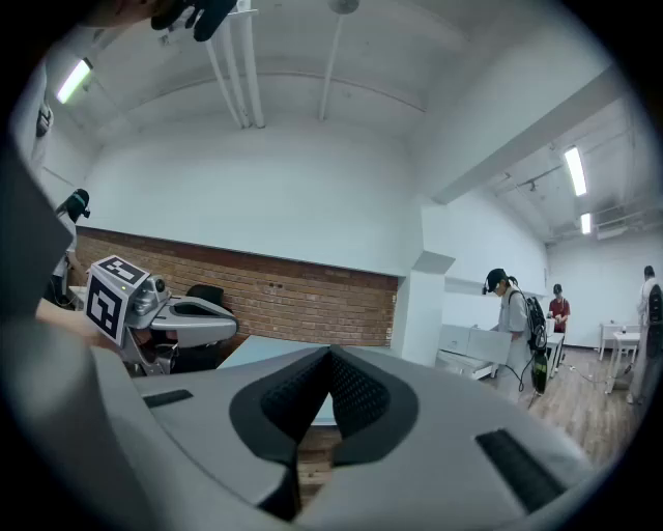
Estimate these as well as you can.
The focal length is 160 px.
What depth would a depth sensor at the camera report for the spot at pixel x=230, y=303? Give it in meters.
The depth of the spot at pixel x=230, y=303 is 1.13 meters.
What depth would a depth sensor at the camera report for the spot at pixel x=350, y=198? Give it in meters.
The depth of the spot at pixel x=350, y=198 is 1.27 meters.
What depth would a depth sensor at the camera report for the spot at pixel x=359, y=183? Give it in meters.
The depth of the spot at pixel x=359, y=183 is 1.31 meters.
What depth would a depth sensor at the camera report for the spot at pixel x=468, y=262? Give it in meters.
The depth of the spot at pixel x=468, y=262 is 1.40 meters.
What depth would a depth sensor at the camera report for the spot at pixel x=305, y=303? Give it in meters.
The depth of the spot at pixel x=305, y=303 is 1.24 meters.
What depth would a depth sensor at the camera report for the spot at pixel x=460, y=304? Give it in meters.
The depth of the spot at pixel x=460, y=304 is 1.51 meters.
Please tell me the depth of the spot at pixel x=255, y=317 as seen from the camera. Give it in meters.
Judging by eye, the spot at pixel x=255, y=317 is 1.16 meters from the camera.
